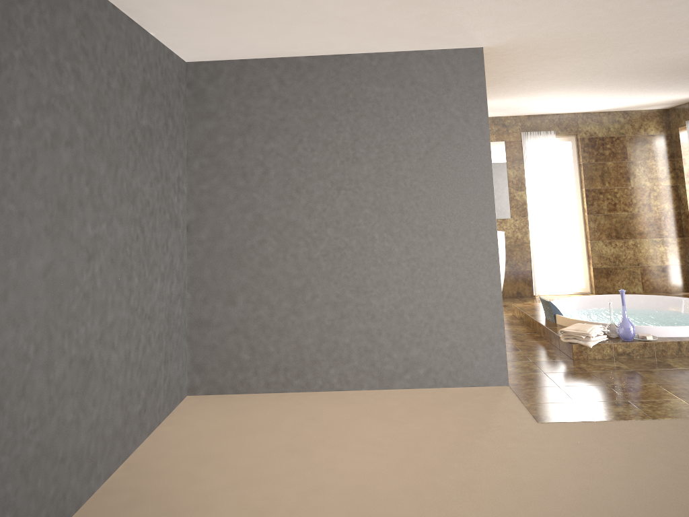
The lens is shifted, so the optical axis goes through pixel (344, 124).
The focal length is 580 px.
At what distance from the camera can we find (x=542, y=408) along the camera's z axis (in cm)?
369

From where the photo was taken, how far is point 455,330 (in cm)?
423

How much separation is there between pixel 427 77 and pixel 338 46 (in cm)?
74

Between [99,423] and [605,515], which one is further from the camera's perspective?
[99,423]

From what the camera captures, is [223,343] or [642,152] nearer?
[223,343]

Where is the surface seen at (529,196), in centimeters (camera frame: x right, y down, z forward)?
(257, 99, 805)

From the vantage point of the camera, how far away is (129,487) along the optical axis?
2848 millimetres

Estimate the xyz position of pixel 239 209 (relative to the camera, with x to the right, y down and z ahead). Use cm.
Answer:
(-79, 65, 442)

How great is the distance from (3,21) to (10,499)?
5.90ft

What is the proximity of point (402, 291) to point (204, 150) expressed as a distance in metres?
1.83

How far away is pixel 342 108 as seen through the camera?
4494 millimetres

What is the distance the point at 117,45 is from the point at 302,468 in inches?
97.7

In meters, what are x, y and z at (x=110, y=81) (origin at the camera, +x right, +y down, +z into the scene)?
(-1.29, -0.24, 3.19)

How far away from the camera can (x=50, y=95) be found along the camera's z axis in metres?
2.58

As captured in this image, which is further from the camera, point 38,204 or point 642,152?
point 642,152

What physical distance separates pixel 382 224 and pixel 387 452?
1.59 meters

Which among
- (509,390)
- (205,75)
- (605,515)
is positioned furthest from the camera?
(205,75)

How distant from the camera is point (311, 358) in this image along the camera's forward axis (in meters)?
4.25

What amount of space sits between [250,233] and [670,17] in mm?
3343

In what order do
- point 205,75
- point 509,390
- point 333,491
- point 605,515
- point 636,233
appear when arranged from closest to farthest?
point 605,515
point 333,491
point 509,390
point 205,75
point 636,233

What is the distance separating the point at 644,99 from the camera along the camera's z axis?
730 cm

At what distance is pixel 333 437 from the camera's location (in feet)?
11.0

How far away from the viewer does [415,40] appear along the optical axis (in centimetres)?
426
